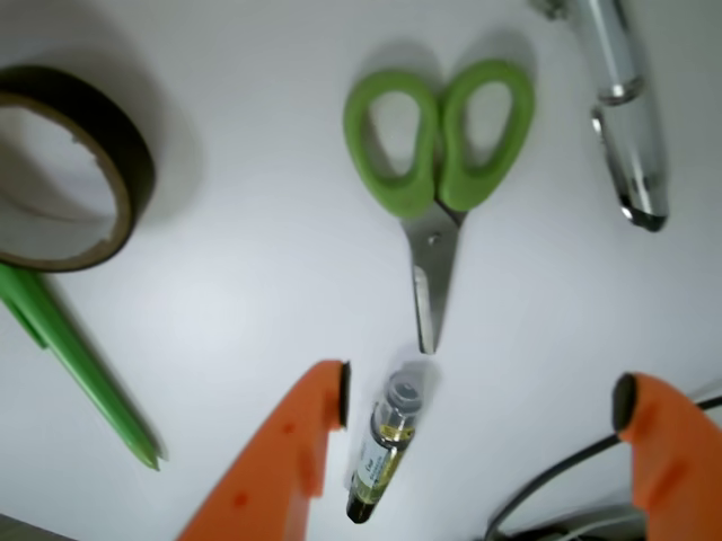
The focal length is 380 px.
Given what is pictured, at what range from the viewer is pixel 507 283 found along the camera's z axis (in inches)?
6.13

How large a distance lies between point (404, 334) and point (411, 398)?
0.030 meters

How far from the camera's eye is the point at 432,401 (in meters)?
0.199

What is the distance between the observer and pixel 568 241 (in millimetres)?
147

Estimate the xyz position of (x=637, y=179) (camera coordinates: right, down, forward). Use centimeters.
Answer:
(8.5, -3.1, 12.3)

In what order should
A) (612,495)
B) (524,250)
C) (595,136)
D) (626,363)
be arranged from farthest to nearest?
(612,495) → (626,363) → (524,250) → (595,136)

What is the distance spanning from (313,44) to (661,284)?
17.4 centimetres

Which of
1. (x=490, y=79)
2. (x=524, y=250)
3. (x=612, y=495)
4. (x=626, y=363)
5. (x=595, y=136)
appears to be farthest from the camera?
(x=612, y=495)

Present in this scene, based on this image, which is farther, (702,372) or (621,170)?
(702,372)

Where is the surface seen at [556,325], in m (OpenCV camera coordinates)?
(0.084, 0.022, 0.178)

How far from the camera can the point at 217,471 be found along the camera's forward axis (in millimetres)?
207

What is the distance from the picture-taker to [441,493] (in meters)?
0.274

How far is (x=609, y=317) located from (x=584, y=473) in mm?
187

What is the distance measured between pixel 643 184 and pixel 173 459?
9.21 inches

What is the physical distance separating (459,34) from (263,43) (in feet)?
0.162

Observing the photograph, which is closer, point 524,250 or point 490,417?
point 524,250

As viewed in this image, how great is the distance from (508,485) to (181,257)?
27.8 centimetres

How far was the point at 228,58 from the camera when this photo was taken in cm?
9.4

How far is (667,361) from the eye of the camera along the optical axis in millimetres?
215

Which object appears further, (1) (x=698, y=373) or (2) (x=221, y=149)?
(1) (x=698, y=373)

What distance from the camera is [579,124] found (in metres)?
0.119

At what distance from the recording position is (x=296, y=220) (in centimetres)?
12.3

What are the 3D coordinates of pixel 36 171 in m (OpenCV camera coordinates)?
(-0.090, -0.028, 0.101)
